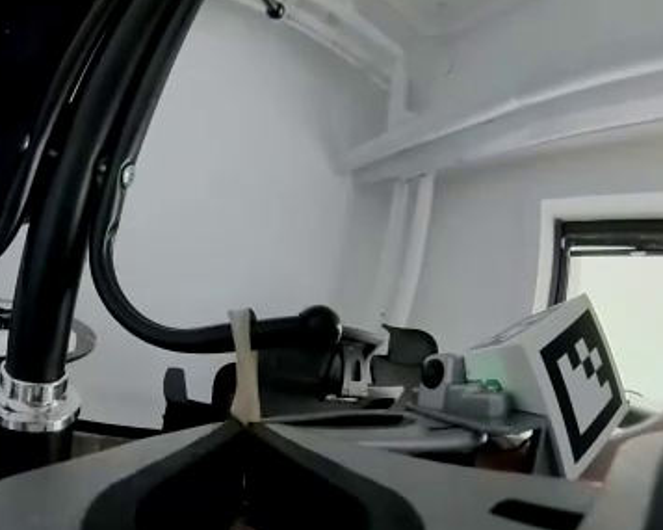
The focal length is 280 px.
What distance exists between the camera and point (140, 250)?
48.14 inches

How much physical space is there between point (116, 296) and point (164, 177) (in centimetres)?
152.1

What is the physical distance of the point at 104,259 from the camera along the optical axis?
9.7cm

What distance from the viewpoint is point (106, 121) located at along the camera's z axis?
96mm

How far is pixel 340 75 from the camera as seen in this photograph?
2.004 metres

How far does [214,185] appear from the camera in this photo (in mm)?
1465

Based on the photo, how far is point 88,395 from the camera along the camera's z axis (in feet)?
3.387

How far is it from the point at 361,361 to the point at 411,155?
1425mm

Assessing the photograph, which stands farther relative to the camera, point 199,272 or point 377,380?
point 199,272

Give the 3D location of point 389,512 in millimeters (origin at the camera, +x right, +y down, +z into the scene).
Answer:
(16, 51, 49)

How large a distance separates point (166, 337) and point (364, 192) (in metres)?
2.090

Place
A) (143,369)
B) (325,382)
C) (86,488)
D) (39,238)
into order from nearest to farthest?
1. (86,488)
2. (39,238)
3. (325,382)
4. (143,369)

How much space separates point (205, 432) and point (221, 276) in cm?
150.7

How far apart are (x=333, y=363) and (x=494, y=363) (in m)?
0.517

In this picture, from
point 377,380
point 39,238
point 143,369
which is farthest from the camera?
point 143,369

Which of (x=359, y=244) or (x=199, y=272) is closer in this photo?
(x=199, y=272)

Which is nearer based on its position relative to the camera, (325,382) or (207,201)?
(325,382)

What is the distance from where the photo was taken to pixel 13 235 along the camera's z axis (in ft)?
0.225

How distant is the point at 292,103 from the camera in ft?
5.800

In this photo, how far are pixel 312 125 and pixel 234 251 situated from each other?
1.032m

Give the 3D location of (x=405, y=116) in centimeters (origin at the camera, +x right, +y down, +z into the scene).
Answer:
(47.8, -88.1, 165.9)

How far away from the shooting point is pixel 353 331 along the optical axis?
0.643 m

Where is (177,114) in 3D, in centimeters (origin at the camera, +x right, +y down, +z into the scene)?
(-82.1, -89.4, 134.2)
